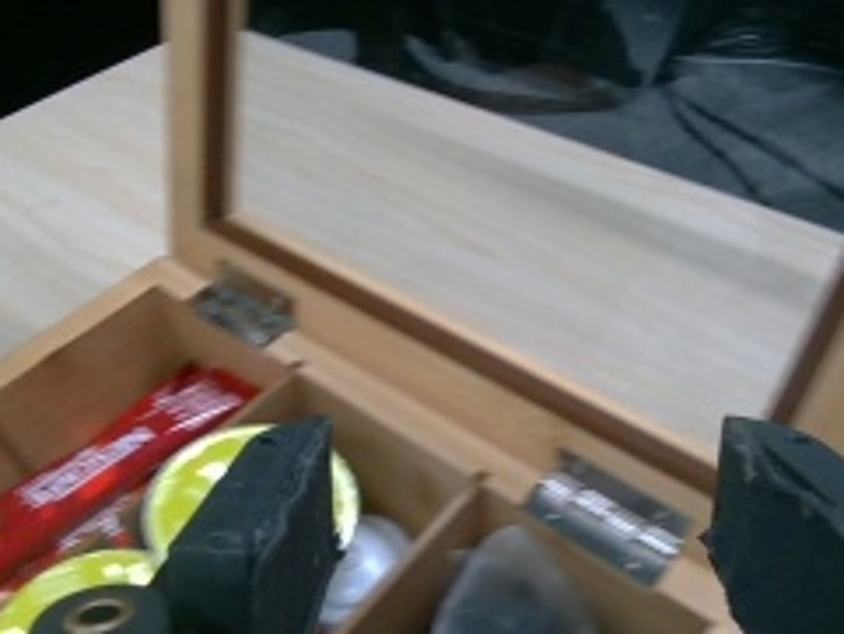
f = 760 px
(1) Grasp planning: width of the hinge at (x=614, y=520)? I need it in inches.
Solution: 0.7 in.
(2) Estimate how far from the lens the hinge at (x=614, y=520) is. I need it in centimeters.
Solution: 19.3 cm.
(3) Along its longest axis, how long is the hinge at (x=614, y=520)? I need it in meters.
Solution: 0.038 m.
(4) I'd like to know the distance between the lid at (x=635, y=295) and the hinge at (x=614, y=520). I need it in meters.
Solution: 0.056 m.
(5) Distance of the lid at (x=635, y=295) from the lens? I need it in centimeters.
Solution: 18.6 cm.
